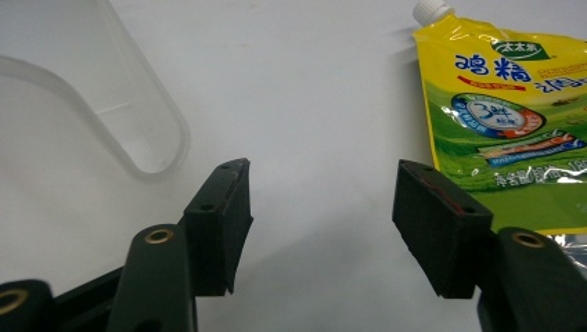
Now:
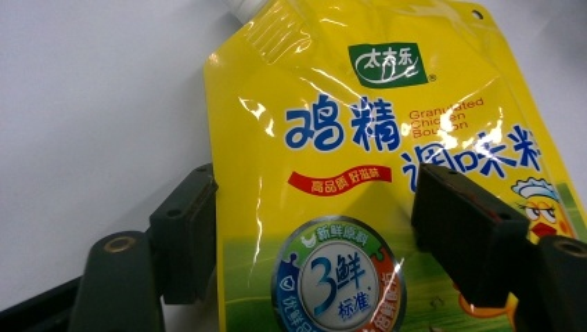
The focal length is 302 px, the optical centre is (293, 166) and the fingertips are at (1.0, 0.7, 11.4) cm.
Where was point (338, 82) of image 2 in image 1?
[485, 51]
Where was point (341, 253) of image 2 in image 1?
[492, 105]
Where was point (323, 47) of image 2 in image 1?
[474, 39]
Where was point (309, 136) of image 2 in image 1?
[467, 67]
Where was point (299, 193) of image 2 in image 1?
[463, 82]
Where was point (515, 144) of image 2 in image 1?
out of view
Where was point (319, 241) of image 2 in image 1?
[477, 99]
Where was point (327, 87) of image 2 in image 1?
[478, 52]
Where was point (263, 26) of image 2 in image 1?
[440, 27]
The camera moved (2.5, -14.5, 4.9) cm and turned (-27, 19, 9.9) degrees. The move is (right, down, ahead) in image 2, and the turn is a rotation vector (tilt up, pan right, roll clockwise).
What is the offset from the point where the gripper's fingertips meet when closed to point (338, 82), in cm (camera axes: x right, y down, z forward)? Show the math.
Same point in image 1: (485, 51)
Lens distortion: small
With the camera's turn undone = (485, 51) rotated by (27, -19, -9.9) degrees = (368, -161)
Shift in y = -161 − 82 = -243 px
Pixels from centre = -161 − 166 = -327 px
Depth = (focal length × move down − pixels from centre × move ahead) / shift = (302 × (-14.5) − (-327) × 4.9) / (-243) = (-4379 − (-1602.3)) / (-243) = -2776.7 / (-243) = 11.4 cm
Right of the camera = (x − centre x) × depth / focal length = (338 − 293) × 11.4 / 302 = 1.7 cm
Down from the camera = (y − centre y) × depth / focal length = (82 − 166) × 11.4 / 302 = -3.2 cm
From the fingertips = (right, down, depth) − fingertips = (1.7, -3.2, 11.4) − (1.0, 0.7, 11.4) = (0.7, -3.9, 0.0) cm
Between the fingers? no
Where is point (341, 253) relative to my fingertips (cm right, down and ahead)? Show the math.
Same point in image 1: (492, 105)
Lens distortion: small
With the camera's turn undone = (492, 105) rotated by (27, -19, -9.9) degrees = (373, -79)
Shift in y = -79 − 253 = -332 px
Pixels from centre = -79 − 166 = -245 px
Depth = (focal length × move down − pixels from centre × move ahead) / shift = (302 × (-14.5) − (-245) × 4.9) / (-332) = (-4379 − (-1200.5)) / (-332) = -3178.5 / (-332) = 9.6 cm
Right of the camera = (x − centre x) × depth / focal length = (341 − 293) × 9.6 / 302 = 1.5 cm
Down from the camera = (y − centre y) × depth / focal length = (253 − 166) × 9.6 / 302 = 2.8 cm
From the fingertips = (right, down, depth) − fingertips = (1.5, 2.8, 9.6) − (1.0, 0.7, 11.4) = (0.5, 2.1, -1.8) cm
Between the fingers? maybe
